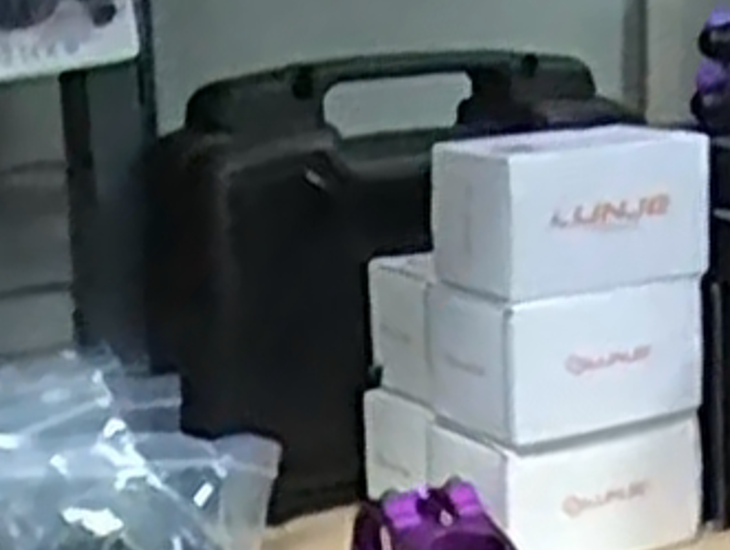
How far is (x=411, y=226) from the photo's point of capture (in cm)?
73.5

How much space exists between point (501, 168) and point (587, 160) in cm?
3.8

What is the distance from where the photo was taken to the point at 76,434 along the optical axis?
26.54 inches

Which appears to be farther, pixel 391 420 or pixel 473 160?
pixel 391 420

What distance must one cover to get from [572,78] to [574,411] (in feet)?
0.662

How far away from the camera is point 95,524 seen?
634mm

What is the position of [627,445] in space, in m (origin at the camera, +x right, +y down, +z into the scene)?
(0.108, 0.070, 0.672)

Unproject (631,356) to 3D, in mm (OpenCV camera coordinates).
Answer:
(109, 33, 664)

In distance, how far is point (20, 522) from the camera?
0.635 meters

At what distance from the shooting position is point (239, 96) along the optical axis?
721mm

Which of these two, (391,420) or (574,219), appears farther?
(391,420)

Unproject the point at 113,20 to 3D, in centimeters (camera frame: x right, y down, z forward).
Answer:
(-9.1, -9.2, 58.2)

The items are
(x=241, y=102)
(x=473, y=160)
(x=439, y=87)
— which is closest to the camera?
(x=473, y=160)

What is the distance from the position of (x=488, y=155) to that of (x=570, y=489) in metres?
0.142

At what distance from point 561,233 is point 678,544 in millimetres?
150

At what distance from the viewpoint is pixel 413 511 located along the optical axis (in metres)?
0.636

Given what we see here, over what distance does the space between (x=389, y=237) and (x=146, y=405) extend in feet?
0.436

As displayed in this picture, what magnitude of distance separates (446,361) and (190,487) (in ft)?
0.389

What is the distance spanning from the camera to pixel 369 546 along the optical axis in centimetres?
65.5

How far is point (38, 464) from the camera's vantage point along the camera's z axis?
638 mm

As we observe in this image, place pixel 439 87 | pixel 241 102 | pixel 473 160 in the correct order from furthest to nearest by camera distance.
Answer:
pixel 439 87
pixel 241 102
pixel 473 160

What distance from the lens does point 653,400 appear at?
0.674 m

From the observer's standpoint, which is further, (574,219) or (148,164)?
(148,164)
